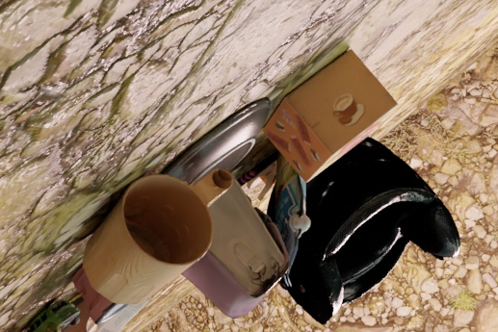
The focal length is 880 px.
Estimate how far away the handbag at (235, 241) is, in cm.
109.0
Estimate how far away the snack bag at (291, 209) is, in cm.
108.0
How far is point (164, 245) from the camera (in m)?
0.740
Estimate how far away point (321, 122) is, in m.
0.889
